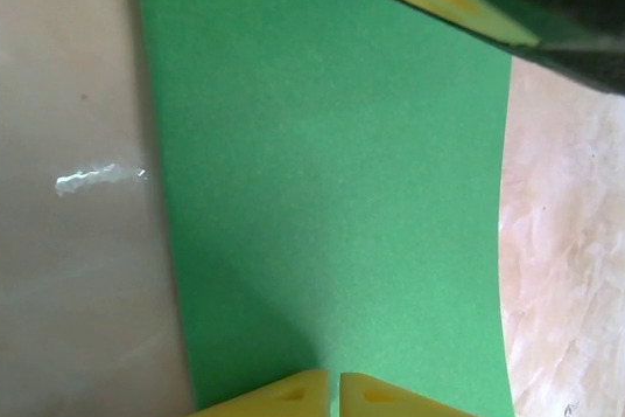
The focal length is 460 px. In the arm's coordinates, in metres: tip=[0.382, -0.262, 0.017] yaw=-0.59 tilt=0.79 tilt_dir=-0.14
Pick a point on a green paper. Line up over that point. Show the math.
Green paper: at (332, 119)
Spot straight below the gripper: (324, 388)
Offset right in the picture: about 0.002 m
Offset up in the picture: about 0.055 m
Picture right, in the arm's axes = (cos(yaw), sin(yaw)) = (cos(-0.59), sin(-0.59)) = (0.831, -0.556)
Picture up, in the arm's axes = (-sin(yaw), cos(yaw)) = (0.556, 0.831)
Move = offset right * picture right + offset up * picture up = 0.002 * (0.831, -0.556) + 0.055 * (0.556, 0.831) = (0.032, 0.045) m
New position = tip + move = (0.382, -0.262) + (0.032, 0.045) = (0.414, -0.217) m
Distance to move = sqrt(0.032^2 + 0.045^2) = 0.055 m
Lined up before moving (within 0.02 m)? 0.055 >= 0.02, so no
